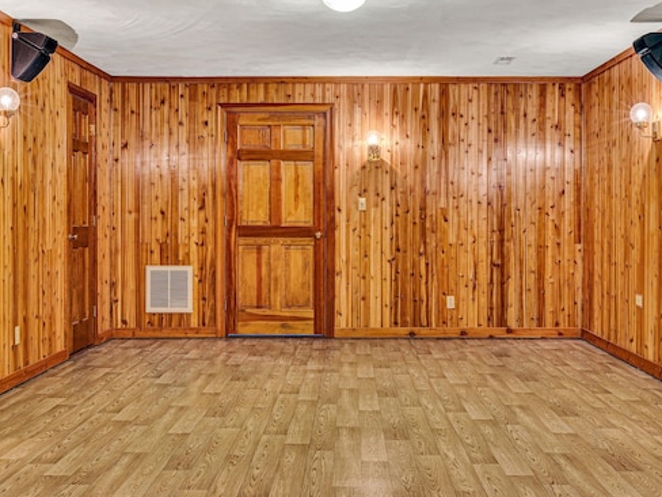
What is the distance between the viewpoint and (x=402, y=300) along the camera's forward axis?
6.90m

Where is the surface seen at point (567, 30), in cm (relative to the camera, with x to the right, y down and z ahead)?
(183, -168, 511)

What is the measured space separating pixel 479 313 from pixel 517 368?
1439mm

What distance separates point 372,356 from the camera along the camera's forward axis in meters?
5.99

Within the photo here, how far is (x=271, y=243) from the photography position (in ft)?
22.7

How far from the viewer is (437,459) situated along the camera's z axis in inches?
133

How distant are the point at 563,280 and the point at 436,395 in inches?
113

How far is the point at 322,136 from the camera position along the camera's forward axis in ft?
22.7

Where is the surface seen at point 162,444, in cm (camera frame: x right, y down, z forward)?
(-90, 105, 364)

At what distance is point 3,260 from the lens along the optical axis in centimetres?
482

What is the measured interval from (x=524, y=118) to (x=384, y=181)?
1.59 metres

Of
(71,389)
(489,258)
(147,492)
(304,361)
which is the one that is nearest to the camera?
(147,492)

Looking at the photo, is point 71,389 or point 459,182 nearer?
point 71,389

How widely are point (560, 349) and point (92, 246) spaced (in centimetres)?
460

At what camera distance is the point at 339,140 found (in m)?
6.90

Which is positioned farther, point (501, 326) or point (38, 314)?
point (501, 326)

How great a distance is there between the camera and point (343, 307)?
691cm

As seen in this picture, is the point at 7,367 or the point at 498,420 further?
the point at 7,367

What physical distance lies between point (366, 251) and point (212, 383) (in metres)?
2.47

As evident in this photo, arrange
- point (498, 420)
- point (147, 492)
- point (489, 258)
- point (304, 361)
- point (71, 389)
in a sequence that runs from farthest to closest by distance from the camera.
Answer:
point (489, 258), point (304, 361), point (71, 389), point (498, 420), point (147, 492)

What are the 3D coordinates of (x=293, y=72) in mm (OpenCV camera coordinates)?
(-368, -1739, 6616)

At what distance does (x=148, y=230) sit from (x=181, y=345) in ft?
4.18

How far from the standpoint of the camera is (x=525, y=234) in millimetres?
6881
